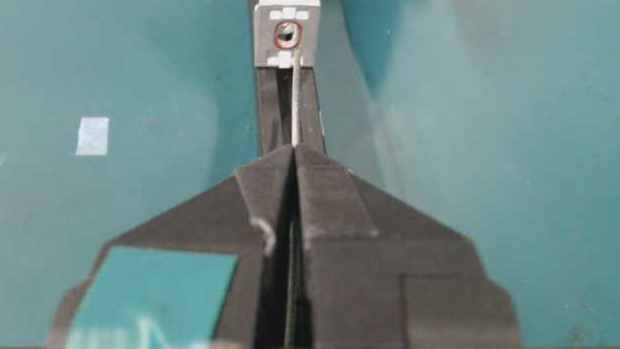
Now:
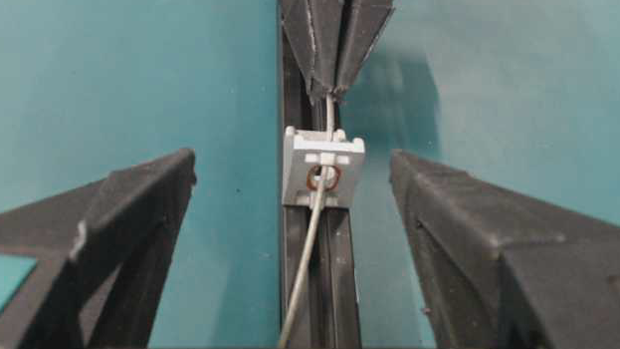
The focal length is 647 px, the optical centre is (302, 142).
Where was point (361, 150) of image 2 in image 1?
[317, 4]
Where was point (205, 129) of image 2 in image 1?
[185, 31]
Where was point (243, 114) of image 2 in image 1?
[218, 17]
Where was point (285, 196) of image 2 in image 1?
[257, 59]
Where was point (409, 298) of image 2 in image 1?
[374, 154]
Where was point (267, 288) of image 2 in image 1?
[249, 152]
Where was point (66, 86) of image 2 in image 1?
[56, 2]
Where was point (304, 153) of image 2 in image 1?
[269, 9]
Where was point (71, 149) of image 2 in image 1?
[66, 52]
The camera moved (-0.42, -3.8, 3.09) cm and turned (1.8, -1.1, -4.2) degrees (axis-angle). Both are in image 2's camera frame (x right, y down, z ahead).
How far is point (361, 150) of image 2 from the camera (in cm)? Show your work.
In image 1: (317, 4)
Lens distortion: small
Corrected for the turn = (317, 4) rotated by (-1.8, 1.1, 4.2) degrees = (339, 27)
Disparity in y = 27 - 150 = -123 px
Pixels from centre = 27 - 142 = -115 px
Depth = (focal length * move down - pixels from centre * move ahead) / disparity = (647 * (-3.8) - (-115) * 3.09) / (-123) = (-2458.6 - (-355.35)) / (-123) = -2103.25 / (-123) = 17.1 cm
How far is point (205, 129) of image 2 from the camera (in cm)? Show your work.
In image 1: (185, 31)
Lens distortion: small
Corrected for the turn = (185, 31) rotated by (-1.8, 1.1, 4.2) degrees = (206, 44)
Disparity in y = 44 - 129 = -85 px
Pixels from centre = 44 - 142 = -98 px
Depth = (focal length * move down - pixels from centre * move ahead) / disparity = (647 * (-3.8) - (-98) * 3.09) / (-85) = (-2458.6 - (-302.82)) / (-85) = -2155.78 / (-85) = 25.4 cm
